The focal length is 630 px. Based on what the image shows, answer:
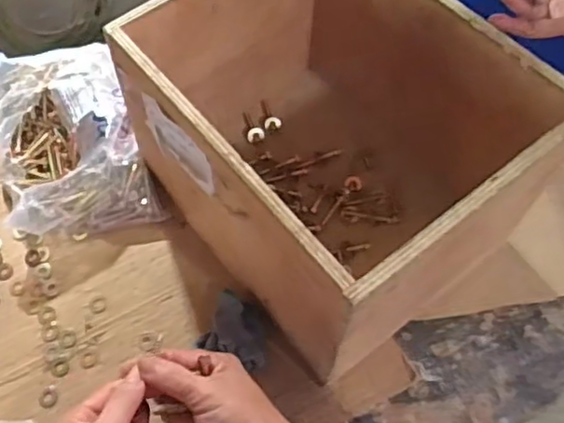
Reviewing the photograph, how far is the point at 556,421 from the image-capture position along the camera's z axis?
148.4 cm

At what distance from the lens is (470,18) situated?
1.799ft

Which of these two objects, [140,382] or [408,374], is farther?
[408,374]

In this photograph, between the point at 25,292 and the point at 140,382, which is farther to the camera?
the point at 25,292

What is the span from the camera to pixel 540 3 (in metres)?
0.69

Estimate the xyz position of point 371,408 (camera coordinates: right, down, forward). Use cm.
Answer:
(8.2, 18.7, 64.6)

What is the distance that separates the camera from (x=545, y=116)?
0.55 metres

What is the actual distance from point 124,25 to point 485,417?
1.651 feet

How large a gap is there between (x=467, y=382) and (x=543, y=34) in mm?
360

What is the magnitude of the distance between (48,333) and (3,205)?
17.6cm

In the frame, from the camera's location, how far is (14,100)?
74.8cm

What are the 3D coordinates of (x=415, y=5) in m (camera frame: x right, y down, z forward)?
(0.123, -0.198, 0.602)

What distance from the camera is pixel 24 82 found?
2.498ft

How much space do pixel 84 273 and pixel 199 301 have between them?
0.13 m

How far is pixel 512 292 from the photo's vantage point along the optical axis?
27.90 inches

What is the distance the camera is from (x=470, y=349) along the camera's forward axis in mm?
675

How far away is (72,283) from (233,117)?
272mm

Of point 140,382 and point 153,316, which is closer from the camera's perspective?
point 140,382

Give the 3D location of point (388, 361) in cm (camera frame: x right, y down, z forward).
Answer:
(10.1, 14.7, 66.4)

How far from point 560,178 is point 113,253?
0.52m

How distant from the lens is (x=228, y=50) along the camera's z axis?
2.256 feet
